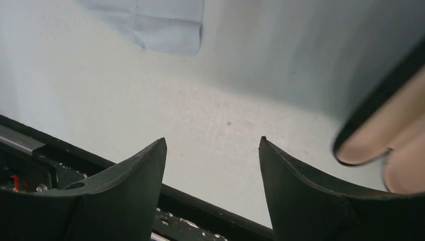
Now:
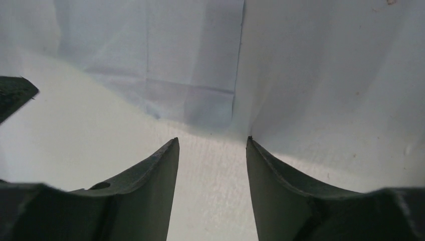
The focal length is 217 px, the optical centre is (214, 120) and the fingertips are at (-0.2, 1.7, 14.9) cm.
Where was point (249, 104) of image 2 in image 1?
[213, 32]
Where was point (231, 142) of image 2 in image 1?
[202, 69]
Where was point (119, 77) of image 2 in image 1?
[115, 13]
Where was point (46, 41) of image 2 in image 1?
out of view
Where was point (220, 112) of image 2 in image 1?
[191, 41]
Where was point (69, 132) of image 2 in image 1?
[73, 67]
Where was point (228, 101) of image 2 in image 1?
[196, 31]
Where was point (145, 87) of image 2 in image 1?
[134, 20]
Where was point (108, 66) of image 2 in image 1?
[106, 4]
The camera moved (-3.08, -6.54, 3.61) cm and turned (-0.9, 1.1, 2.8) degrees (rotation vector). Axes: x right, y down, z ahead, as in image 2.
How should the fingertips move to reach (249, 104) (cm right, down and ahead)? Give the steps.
Same point in image 1: (213, 32)
Lens distortion: small
Corrected for the turn = (213, 32) rotated by (0.9, -1.1, -2.8) degrees = (204, 28)
Shift in y = 28 - 104 = -76 px
Pixels from centre = 28 - 120 = -92 px
Depth = (focal length · move down - pixels from centre · move ahead) / shift = (217 · (-6.54) - (-92) · 3.61) / (-76) = (-1419.18 - (-332.12)) / (-76) = -1087.06 / (-76) = 14.3 cm
Right of the camera = (x - centre x) · depth / focal length = (249 - 214) · 14.3 / 217 = 2.3 cm
Down from the camera = (y - centre y) · depth / focal length = (104 - 120) · 14.3 / 217 = -1.1 cm
From the fingertips = (right, down, depth) - fingertips = (2.3, -1.1, 14.3) - (-0.2, 1.7, 14.9) = (2.5, -2.8, -0.6) cm
Between the fingers? no
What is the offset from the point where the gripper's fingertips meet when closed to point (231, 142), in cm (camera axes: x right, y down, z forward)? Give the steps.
Same point in image 1: (202, 69)
Lens distortion: small
Corrected for the turn = (202, 69) rotated by (0.9, -1.1, -2.8) degrees = (195, 66)
Shift in y = 66 - 142 = -76 px
Pixels from centre = 66 - 120 = -54 px
Depth = (focal length · move down - pixels from centre · move ahead) / shift = (217 · (-6.54) - (-54) · 3.61) / (-76) = (-1419.18 - (-194.94)) / (-76) = -1224.24 / (-76) = 16.1 cm
Right of the camera = (x - centre x) · depth / focal length = (231 - 214) · 16.1 / 217 = 1.3 cm
Down from the camera = (y - centre y) · depth / focal length = (142 - 120) · 16.1 / 217 = 1.6 cm
From the fingertips = (right, down, depth) - fingertips = (1.3, 1.6, 16.1) - (-0.2, 1.7, 14.9) = (1.5, -0.1, 1.2) cm
Between the fingers? maybe
